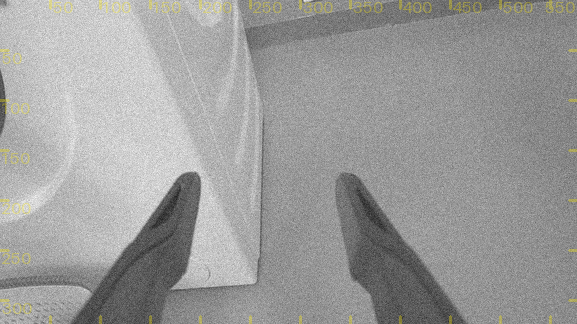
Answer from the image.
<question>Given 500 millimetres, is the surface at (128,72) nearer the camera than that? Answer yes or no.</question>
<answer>Yes.</answer>
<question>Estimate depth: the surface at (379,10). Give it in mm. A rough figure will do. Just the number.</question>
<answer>867</answer>
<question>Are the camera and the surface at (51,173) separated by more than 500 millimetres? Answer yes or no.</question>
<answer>No.</answer>
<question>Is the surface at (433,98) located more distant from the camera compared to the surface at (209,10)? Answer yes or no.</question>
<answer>Yes.</answer>
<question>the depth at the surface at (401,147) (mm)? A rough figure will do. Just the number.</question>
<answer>618</answer>
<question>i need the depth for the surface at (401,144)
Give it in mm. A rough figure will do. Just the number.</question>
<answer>623</answer>
